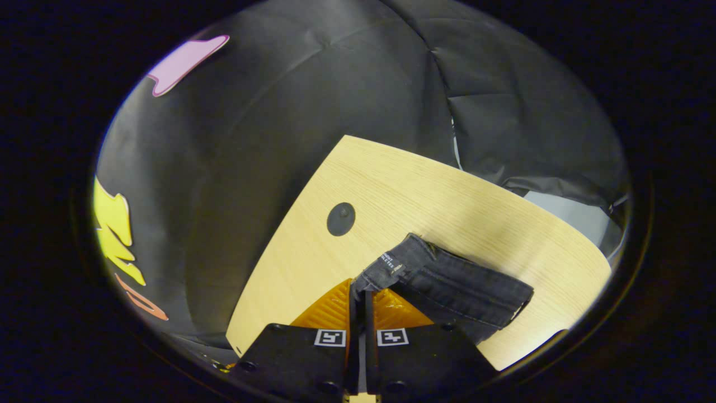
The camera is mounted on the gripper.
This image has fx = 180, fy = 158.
(1) How much farther than the jeans near (453, 285) is the spot at (223, 266) from the camera (cm)? Leave out the unit.
Solution: 19.5
(2) Is it more than 48 cm from the camera to the spot at (338, 174)?
Solution: No.
(3) Tell me by how much the spot at (292, 290) is farther from the camera than the spot at (497, 258). (in cm) Leave out the unit.
Solution: 15.9
(4) Find the distance between the spot at (429, 85) and the camera. (in cm) Leave out the unit.
Solution: 36.0
(5) Which has the larger depth value, the spot at (437, 108) or the spot at (260, 112)?
Solution: spot at (437, 108)
(6) Compute the norm of the vector from the jeans near (453, 285) to the spot at (260, 112). (in cm) Leave out the unit.
Solution: 37.9
